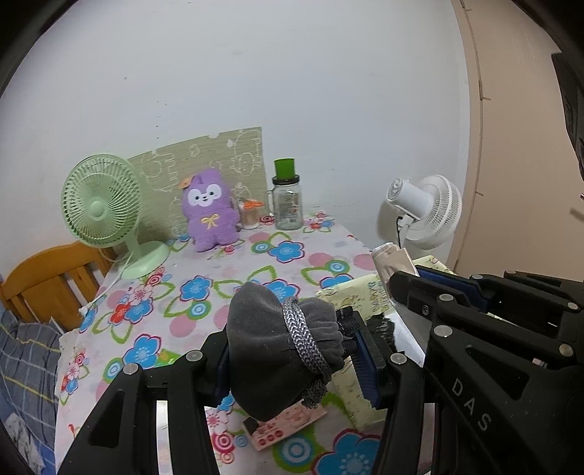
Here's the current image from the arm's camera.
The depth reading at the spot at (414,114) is sixty-eight centimetres.
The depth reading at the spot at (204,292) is forty-two centimetres.
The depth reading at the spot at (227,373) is eight centimetres.
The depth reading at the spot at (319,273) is forty-four centimetres.
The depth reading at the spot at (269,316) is nine centimetres.
